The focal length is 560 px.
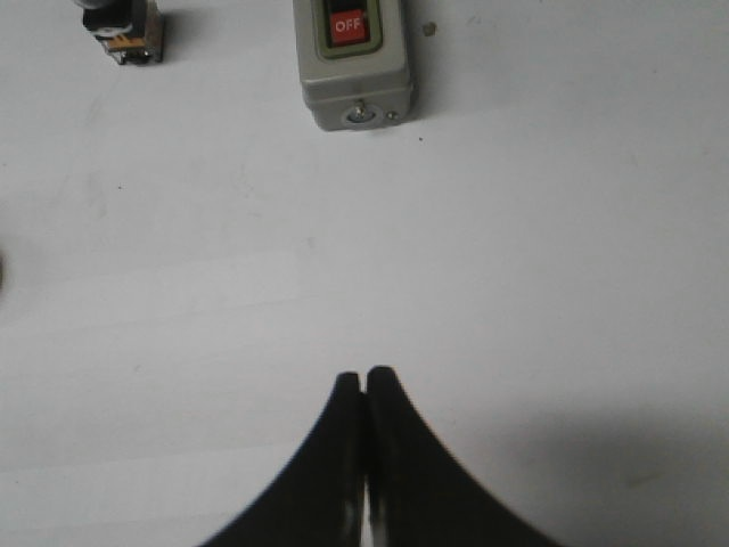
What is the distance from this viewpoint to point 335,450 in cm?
8.3

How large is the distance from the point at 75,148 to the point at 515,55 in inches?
10.45

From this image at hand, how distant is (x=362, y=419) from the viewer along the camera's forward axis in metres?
0.09

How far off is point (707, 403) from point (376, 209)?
182mm

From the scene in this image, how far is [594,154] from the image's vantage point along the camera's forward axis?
302 mm

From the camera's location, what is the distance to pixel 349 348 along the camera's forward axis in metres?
0.28

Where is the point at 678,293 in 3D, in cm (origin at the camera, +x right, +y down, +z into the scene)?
(14.9, 1.5, 27.2)

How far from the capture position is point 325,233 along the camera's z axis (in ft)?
0.99

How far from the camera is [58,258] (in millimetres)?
315

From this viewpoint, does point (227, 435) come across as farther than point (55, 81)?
No

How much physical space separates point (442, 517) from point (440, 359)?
0.21 metres

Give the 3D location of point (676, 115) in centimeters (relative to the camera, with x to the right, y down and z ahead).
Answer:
(16.6, -7.9, 30.5)

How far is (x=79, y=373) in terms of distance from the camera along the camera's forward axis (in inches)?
11.58

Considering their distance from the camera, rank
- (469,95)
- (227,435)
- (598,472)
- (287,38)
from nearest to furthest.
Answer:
(598,472), (227,435), (469,95), (287,38)

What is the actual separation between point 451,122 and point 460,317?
0.11m

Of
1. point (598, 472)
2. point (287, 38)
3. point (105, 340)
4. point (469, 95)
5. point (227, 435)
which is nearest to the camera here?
point (598, 472)

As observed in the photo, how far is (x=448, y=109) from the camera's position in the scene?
318mm

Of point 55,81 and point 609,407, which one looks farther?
point 55,81

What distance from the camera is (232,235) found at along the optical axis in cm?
30.8

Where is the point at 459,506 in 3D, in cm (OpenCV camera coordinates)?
(1.1, 3.0, 6.9)

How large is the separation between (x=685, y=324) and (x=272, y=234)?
211mm

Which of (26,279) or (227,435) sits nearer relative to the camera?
(227,435)

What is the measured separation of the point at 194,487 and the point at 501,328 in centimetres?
16.8
